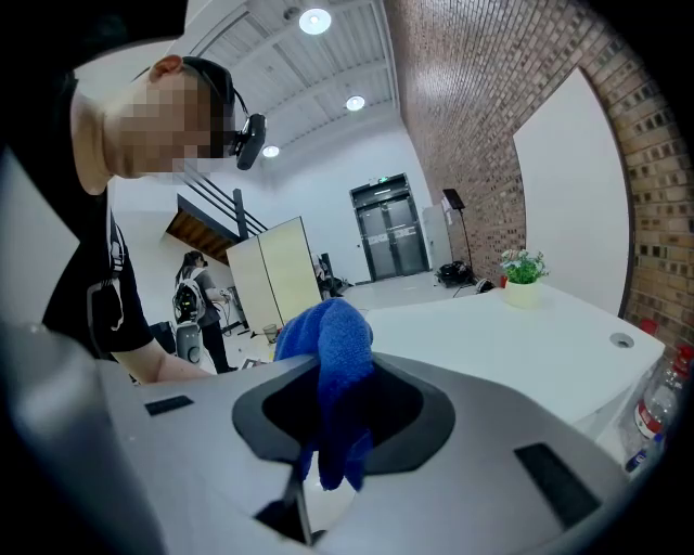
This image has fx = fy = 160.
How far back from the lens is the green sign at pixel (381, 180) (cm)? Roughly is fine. 477 cm.
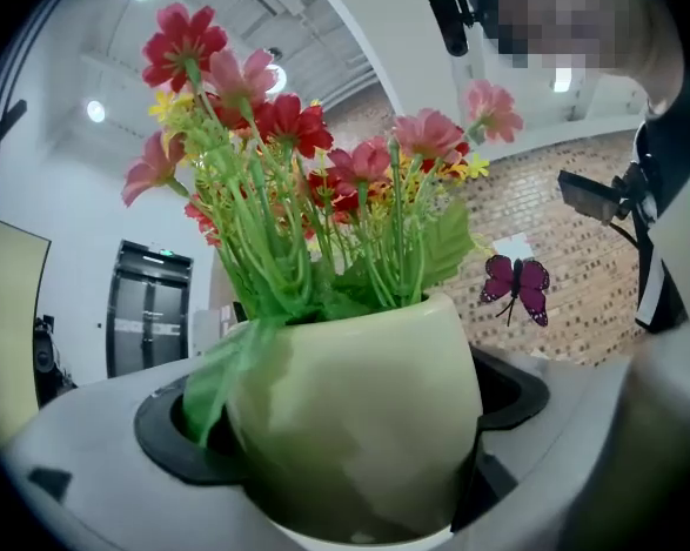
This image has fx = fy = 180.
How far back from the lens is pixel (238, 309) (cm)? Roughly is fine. 248 cm.
